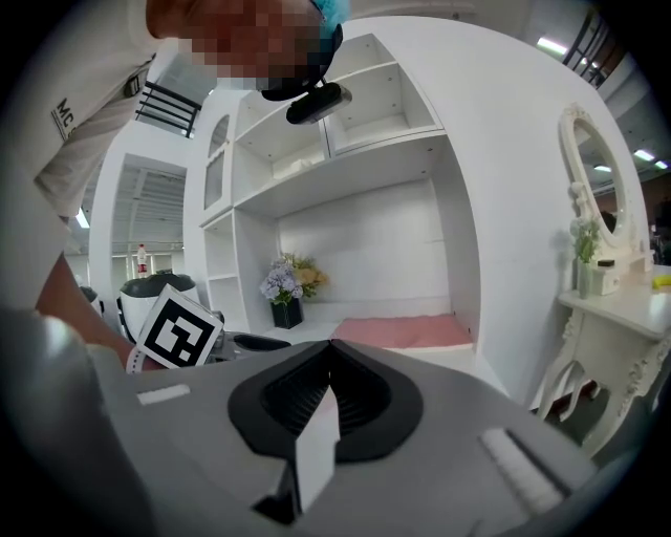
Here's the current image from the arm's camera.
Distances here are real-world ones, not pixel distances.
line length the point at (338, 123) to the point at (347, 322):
72.2 centimetres
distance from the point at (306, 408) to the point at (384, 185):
62.5 centimetres
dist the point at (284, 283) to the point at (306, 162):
42.6 centimetres
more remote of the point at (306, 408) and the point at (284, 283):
the point at (284, 283)
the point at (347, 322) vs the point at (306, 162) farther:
the point at (347, 322)
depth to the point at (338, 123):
43.9 centimetres
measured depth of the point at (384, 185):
52.7 centimetres
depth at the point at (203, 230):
60.7 centimetres
